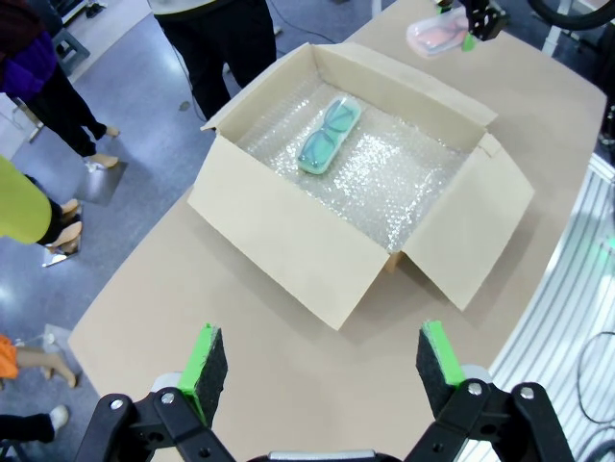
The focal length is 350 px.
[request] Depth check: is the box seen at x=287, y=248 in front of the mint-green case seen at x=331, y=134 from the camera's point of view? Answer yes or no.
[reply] Yes
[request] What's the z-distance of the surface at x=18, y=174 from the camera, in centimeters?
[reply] 123.2
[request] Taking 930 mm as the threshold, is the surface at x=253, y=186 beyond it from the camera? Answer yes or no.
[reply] No
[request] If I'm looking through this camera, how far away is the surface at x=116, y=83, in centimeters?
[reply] 230.7
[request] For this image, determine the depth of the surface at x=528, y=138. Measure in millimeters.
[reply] 564
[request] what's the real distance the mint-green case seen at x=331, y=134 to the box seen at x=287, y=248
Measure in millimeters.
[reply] 233
